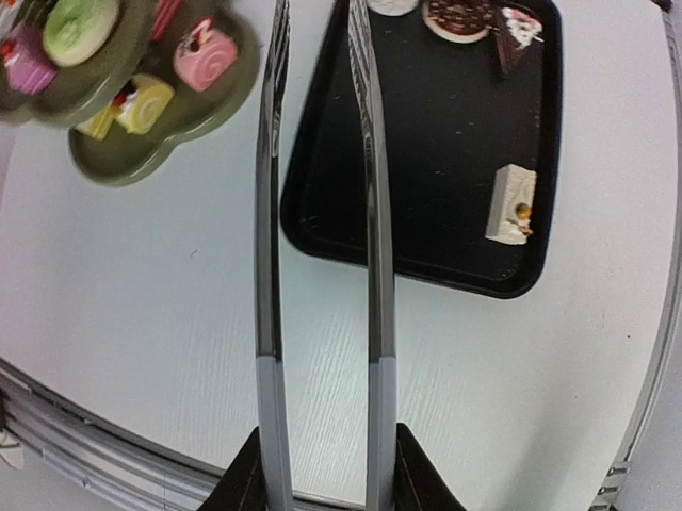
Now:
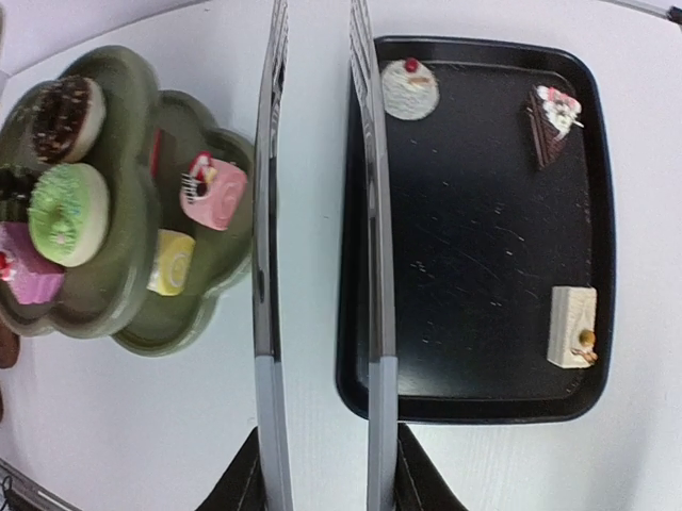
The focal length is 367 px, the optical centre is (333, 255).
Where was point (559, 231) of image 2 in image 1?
[509, 126]
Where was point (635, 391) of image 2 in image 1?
[573, 298]
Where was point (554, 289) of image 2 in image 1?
[498, 170]
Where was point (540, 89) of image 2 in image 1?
[505, 10]
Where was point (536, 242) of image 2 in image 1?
[485, 129]
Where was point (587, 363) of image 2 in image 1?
[523, 237]
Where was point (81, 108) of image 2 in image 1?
out of view
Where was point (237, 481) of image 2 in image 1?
on the gripper
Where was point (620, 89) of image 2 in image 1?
[587, 36]
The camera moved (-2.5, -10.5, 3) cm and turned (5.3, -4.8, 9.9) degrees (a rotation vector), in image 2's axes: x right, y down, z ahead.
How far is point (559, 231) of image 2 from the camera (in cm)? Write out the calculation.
In image 1: (509, 126)
Lens distortion: too large to triangulate
Estimated depth: about 28.3 cm
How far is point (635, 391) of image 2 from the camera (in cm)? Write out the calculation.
In image 1: (573, 298)
Lens distortion: too large to triangulate
Estimated depth: about 25.6 cm
